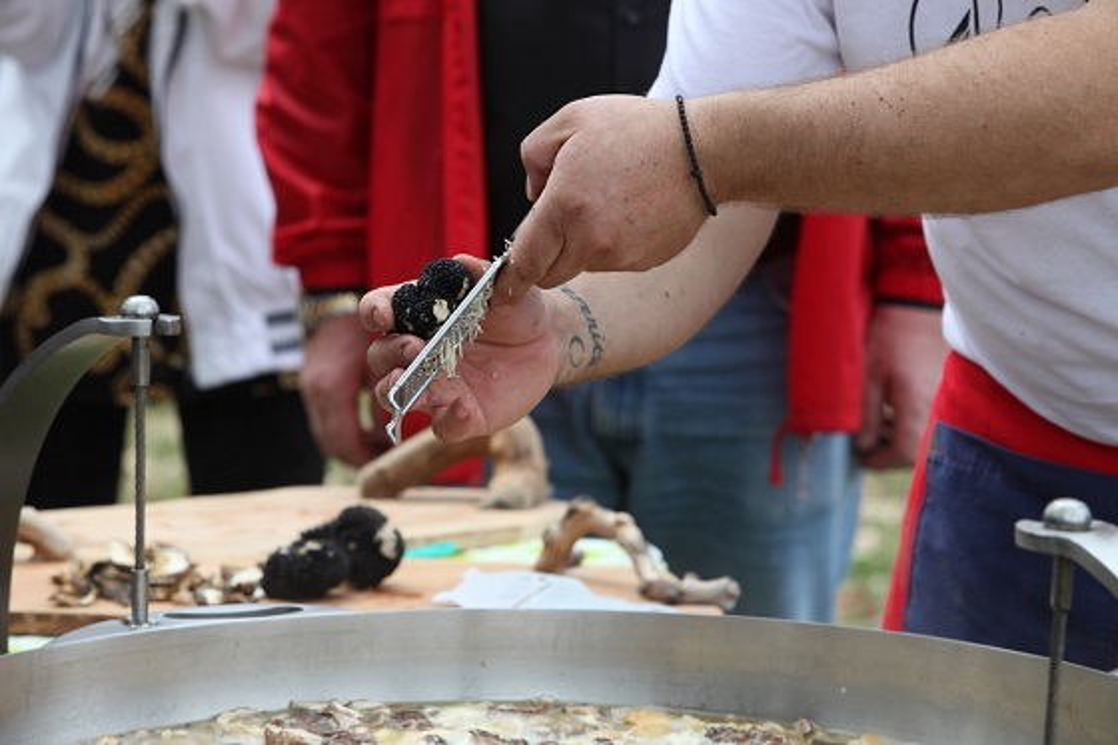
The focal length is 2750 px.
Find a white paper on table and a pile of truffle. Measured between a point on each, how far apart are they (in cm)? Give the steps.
White paper on table: at (536, 594), depth ~ 208.6 cm
Pile of truffle: at (334, 556), depth ~ 207.0 cm
Offset across the image ~ 15.5 cm
Depth offset = 208.6 - 207.0 = 1.6 cm
Total distance = sqrt(offset across the image**2 + depth offset**2) = sqrt(15.5**2 + 1.6**2) = 15.6 cm
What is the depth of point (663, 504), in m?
2.75
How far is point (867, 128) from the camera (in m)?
1.56
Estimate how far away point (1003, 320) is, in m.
1.94
